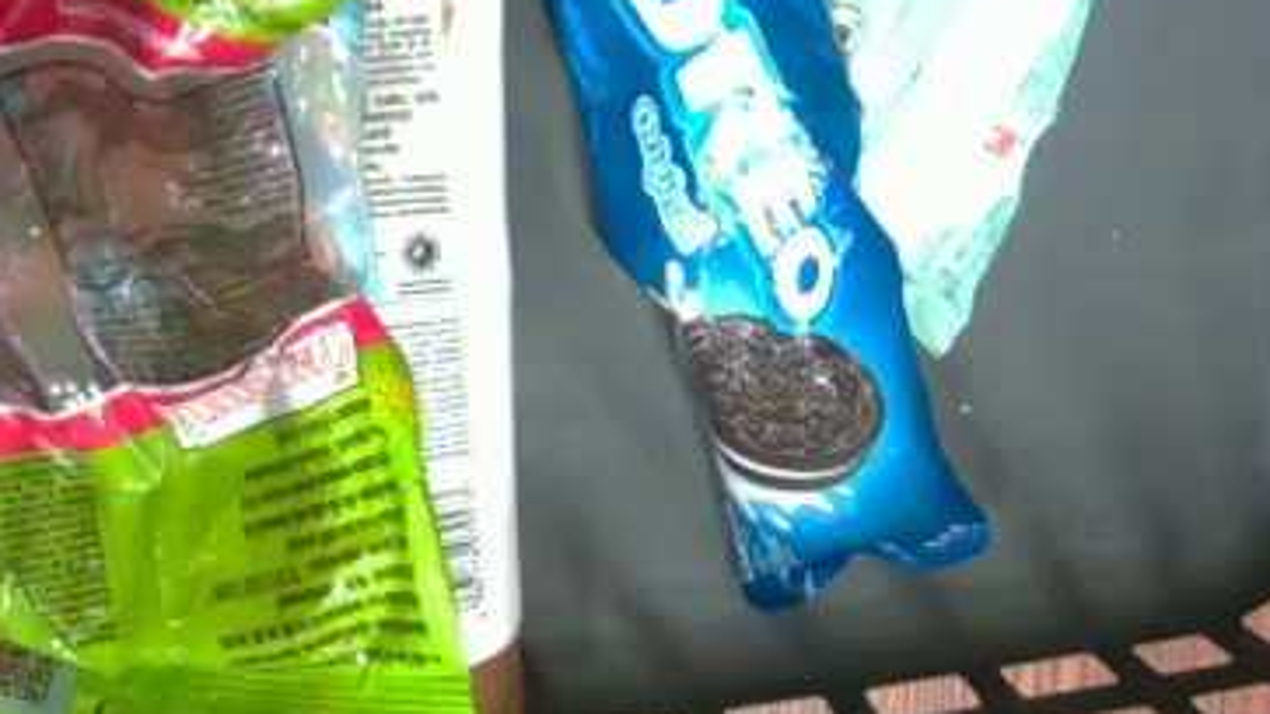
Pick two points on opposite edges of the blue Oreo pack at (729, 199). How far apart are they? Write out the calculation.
Real size ≈ 5.2 cm
Opposite edges: (607, 235), (856, 162)
Size in the image = √((856 - 607)² + (235 - 162)²) = 259 px
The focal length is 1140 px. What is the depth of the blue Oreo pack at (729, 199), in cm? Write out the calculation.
Distance from the camera = focal length · real size / size in the image = 1140 · 5.2 / 259 = 22.9 cm
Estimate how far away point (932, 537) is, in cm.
25.8
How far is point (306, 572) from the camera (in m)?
0.205
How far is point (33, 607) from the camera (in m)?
0.216
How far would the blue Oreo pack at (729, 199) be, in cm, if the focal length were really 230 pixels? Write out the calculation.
Distance from the camera = focal length · real size / size in the image = 230 · 5.2 / 259 = 4.6 cm
